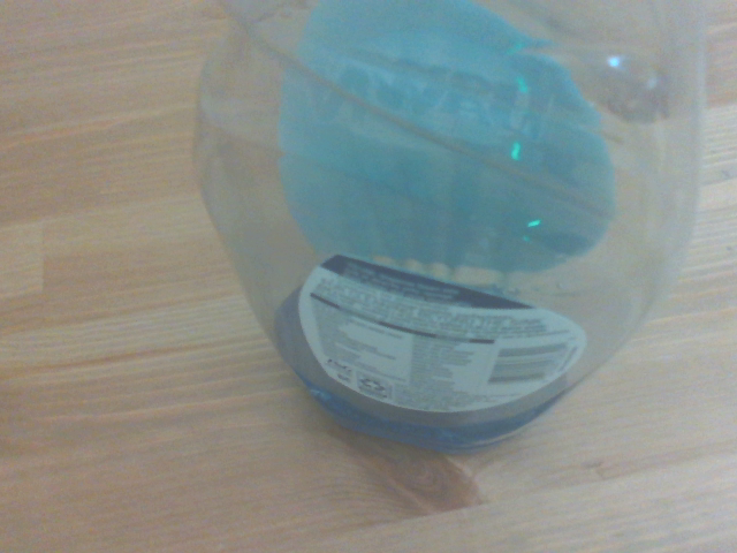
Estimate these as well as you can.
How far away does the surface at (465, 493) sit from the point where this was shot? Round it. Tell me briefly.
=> Estimated at 9 inches.
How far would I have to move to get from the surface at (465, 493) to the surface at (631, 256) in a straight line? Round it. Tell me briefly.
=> It comes to 4 inches.
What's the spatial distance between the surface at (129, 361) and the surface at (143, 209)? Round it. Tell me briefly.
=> 3 inches
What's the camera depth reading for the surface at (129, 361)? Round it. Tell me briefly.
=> That's 10 inches.
